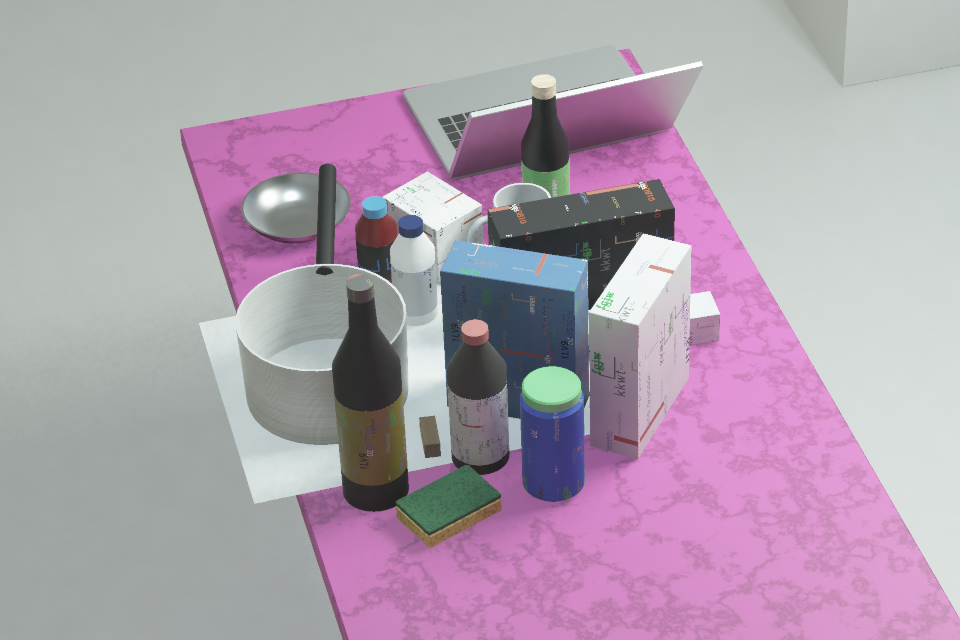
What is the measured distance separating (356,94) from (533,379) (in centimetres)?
206.5

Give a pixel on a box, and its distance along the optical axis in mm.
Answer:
(519,310), 3099 mm

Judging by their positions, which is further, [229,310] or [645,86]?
[229,310]

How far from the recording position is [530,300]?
3.085m

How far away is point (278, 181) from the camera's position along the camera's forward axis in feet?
11.626

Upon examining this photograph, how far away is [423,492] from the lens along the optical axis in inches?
120.95

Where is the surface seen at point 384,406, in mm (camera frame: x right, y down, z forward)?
(-105, 95, 2995)

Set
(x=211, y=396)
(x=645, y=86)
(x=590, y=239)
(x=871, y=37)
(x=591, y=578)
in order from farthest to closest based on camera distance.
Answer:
(x=871, y=37) → (x=211, y=396) → (x=645, y=86) → (x=590, y=239) → (x=591, y=578)

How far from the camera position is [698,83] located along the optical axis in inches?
197.06

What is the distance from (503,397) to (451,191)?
1.383 feet

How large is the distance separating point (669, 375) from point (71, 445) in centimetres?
140.7

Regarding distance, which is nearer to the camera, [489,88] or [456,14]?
[489,88]

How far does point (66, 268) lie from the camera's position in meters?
4.634

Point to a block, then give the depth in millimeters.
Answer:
(430, 436), 3153 millimeters

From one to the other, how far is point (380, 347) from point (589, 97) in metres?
0.625

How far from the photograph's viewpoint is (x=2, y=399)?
437.1 centimetres

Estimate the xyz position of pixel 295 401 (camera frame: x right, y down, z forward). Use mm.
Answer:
(-213, 94, 3141)

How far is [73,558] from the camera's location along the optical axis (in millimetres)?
4079

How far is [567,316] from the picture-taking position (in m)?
3.084
